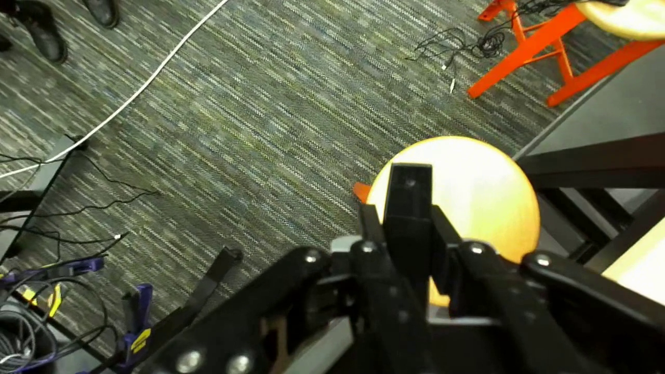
Operator: Could you estimate how far the black bar @ (410,188) is from the camera?
Robot: 6 inches
Operator: Tell me the distance between the camera and pixel (557,268).
Robot: 4 inches
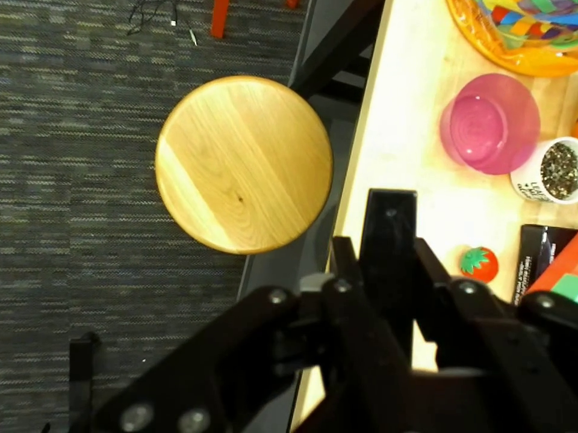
Operator: Could you estimate how far the round stool @ (242,165) is from the camera?
Robot: 33 inches
Operator: Tell me the distance between the camera and pixel (118,160).
Robot: 58 inches
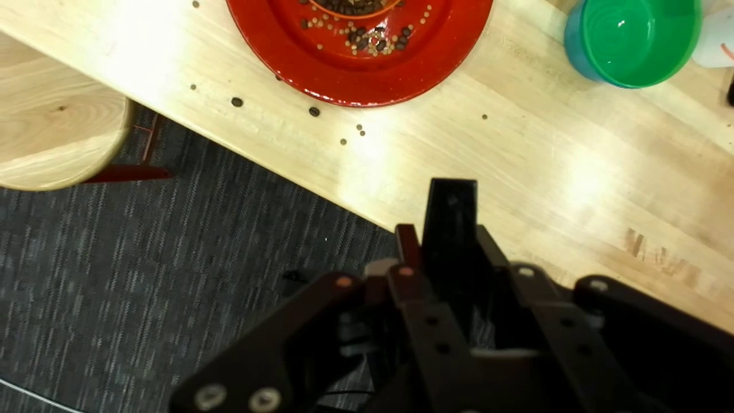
Operator: Could you estimate how far pixel (164,300) is from the camera?
Robot: 58 inches
Operator: Tell me the distance between the camera and pixel (133,155).
Robot: 54 inches
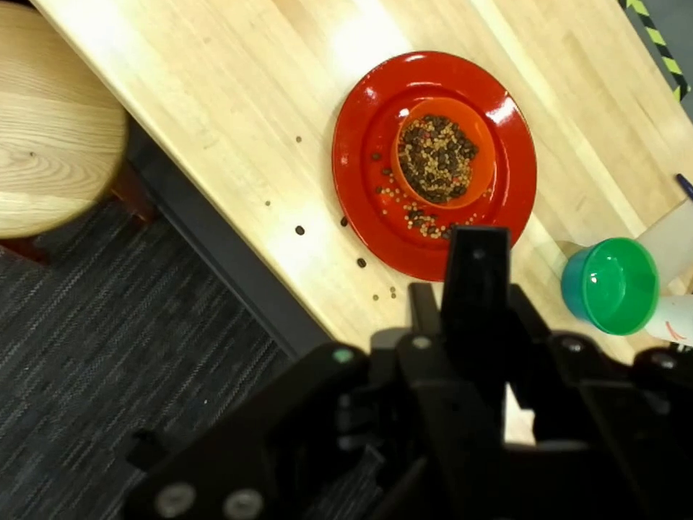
Operator: Could you estimate how far the green bowl @ (621,286) is from the camera?
Robot: 27 inches
Operator: Tell me the distance between the camera and pixel (477,284).
Robot: 6 inches
